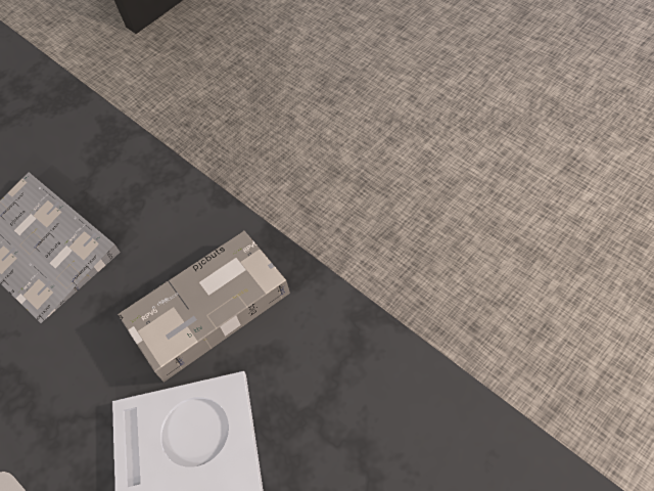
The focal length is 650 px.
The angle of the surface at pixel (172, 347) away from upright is 90 degrees.
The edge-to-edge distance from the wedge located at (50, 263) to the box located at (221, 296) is 5.8 cm.
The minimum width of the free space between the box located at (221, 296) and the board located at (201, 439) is 0.9 cm.
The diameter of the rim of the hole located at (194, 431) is 4.9 cm.
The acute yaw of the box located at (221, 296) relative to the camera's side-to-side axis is 37 degrees.
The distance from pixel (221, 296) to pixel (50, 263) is 16.0 cm.
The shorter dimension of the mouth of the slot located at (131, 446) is 1.0 cm.
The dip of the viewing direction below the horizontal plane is 59 degrees.
